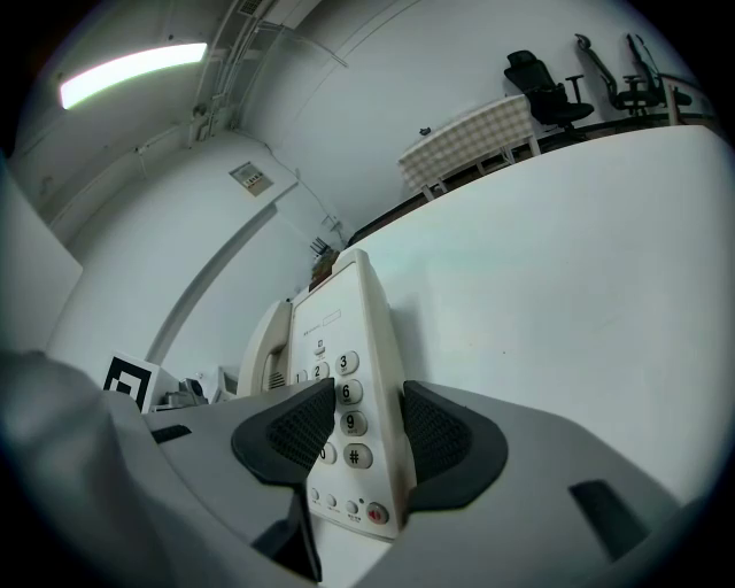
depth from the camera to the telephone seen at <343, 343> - 12.2 centimeters
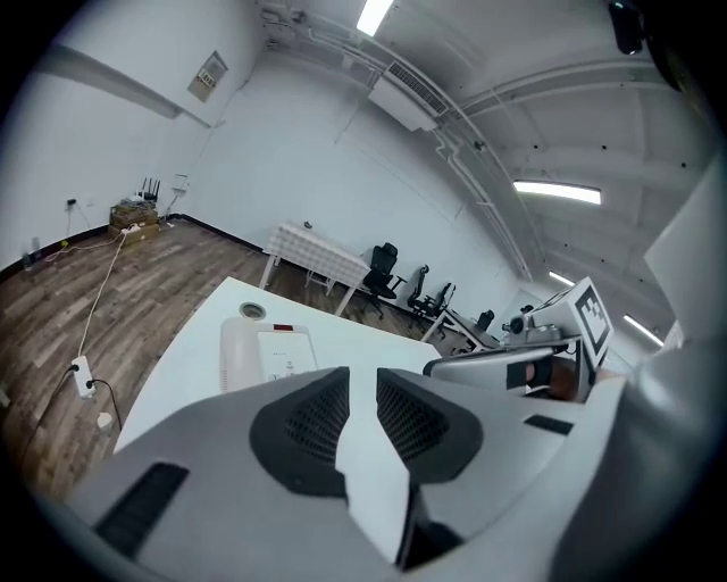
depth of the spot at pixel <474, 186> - 238.1 centimeters
